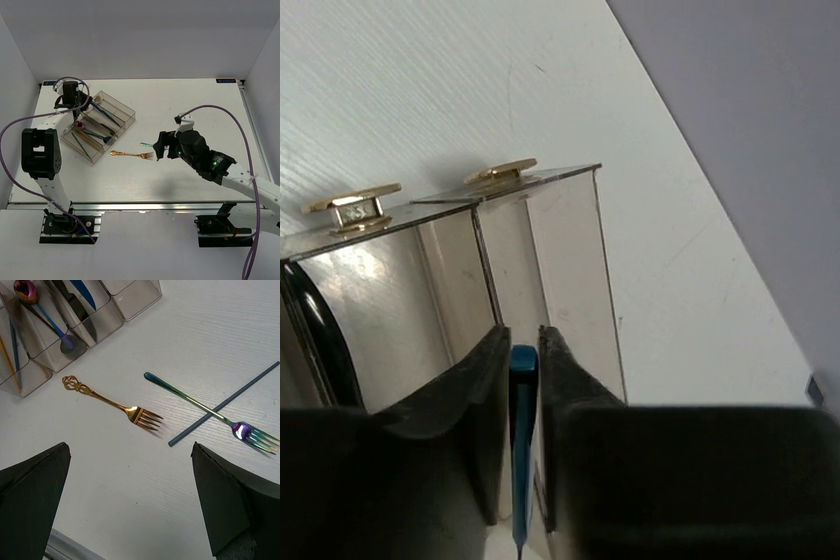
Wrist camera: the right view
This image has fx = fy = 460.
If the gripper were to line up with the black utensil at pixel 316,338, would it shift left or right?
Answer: left
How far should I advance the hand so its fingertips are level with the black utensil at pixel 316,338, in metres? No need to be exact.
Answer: The black utensil at pixel 316,338 is 0.03m ahead.
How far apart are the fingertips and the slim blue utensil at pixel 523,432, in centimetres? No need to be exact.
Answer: 3cm, roughly.
